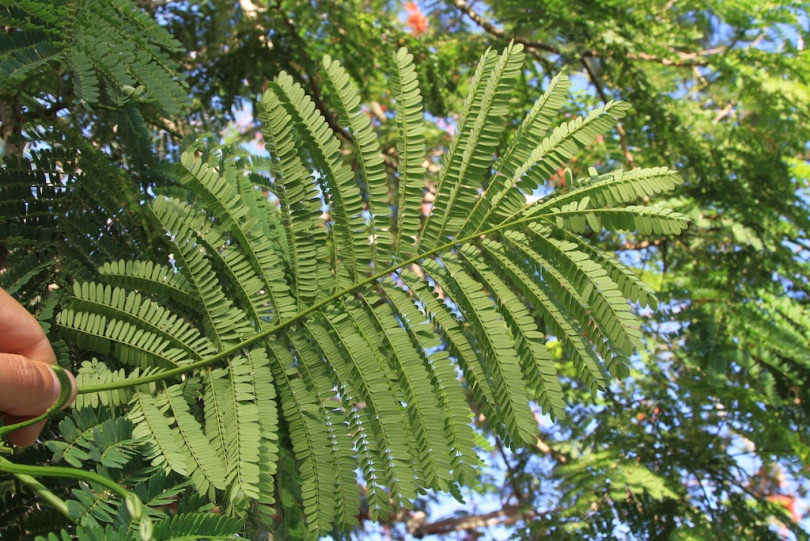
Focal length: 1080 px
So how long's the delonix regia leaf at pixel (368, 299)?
Around 26.6 centimetres
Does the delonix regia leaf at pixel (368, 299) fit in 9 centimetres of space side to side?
No
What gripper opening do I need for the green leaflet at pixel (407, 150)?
Around 1.1 centimetres
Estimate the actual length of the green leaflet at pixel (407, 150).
Around 8.4 centimetres
